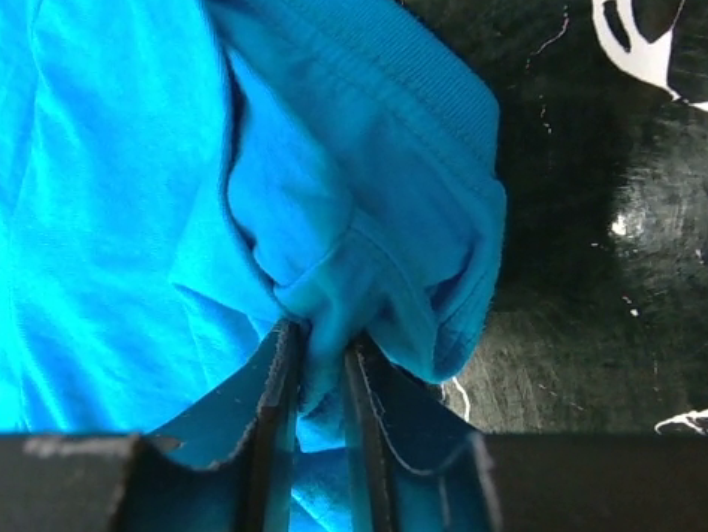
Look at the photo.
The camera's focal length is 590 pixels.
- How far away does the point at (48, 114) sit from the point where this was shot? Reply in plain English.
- Along the camera's viewing axis, the point at (48, 114) is 16.8 centimeters out.
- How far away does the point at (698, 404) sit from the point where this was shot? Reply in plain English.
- Along the camera's viewing axis, the point at (698, 404) is 14.5 centimeters out.
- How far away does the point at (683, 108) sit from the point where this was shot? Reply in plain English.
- Along the camera's viewing axis, the point at (683, 108) is 12.5 centimeters out.
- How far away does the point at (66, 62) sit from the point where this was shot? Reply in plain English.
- Along the camera's viewing axis, the point at (66, 62) is 16.2 centimeters out.
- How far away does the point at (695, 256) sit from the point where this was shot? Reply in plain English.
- Along the camera's viewing axis, the point at (695, 256) is 13.4 centimeters out.
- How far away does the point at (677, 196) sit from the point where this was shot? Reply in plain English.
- Along the camera's viewing axis, the point at (677, 196) is 13.1 centimeters out.
